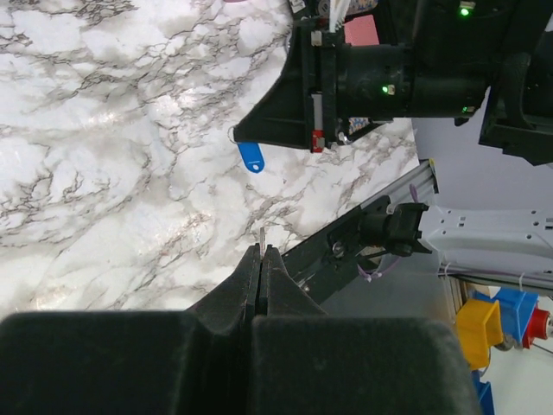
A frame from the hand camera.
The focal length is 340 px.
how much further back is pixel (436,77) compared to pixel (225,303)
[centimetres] 15.4
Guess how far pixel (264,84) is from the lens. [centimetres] 51.7
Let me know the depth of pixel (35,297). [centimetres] 34.4
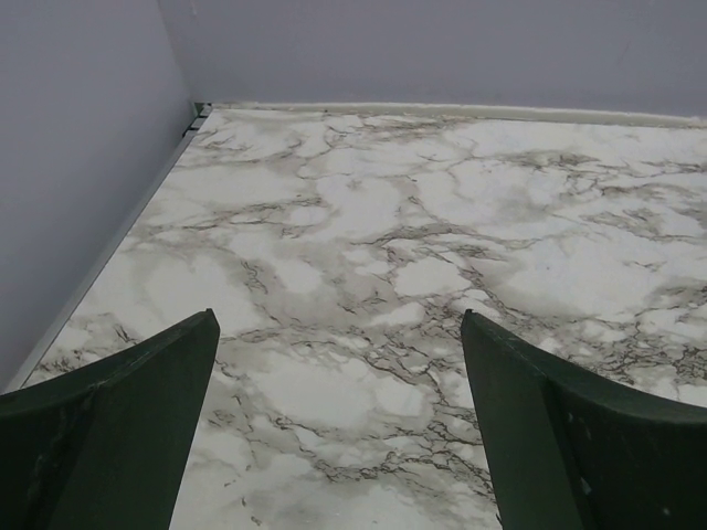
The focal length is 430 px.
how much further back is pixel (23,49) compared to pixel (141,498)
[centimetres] 21.5
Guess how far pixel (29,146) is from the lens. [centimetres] 32.3
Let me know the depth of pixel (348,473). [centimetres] 24.3
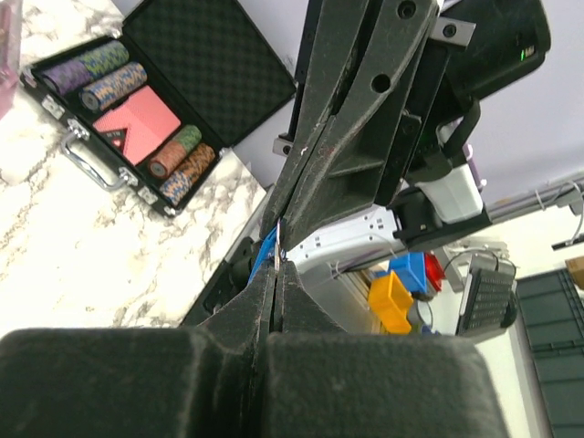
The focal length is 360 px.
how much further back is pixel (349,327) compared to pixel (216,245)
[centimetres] 26.3
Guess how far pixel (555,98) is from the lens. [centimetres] 63.7
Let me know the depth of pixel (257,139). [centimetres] 85.1
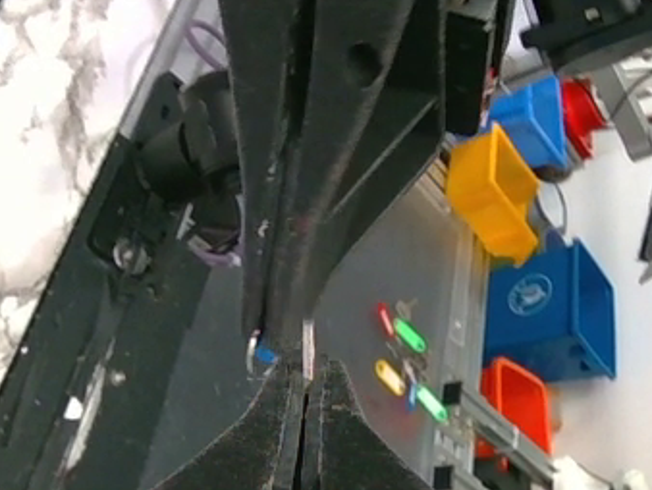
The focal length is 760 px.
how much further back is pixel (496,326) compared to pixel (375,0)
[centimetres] 228.5
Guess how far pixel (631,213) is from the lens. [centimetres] 278.0
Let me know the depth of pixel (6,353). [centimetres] 50.8
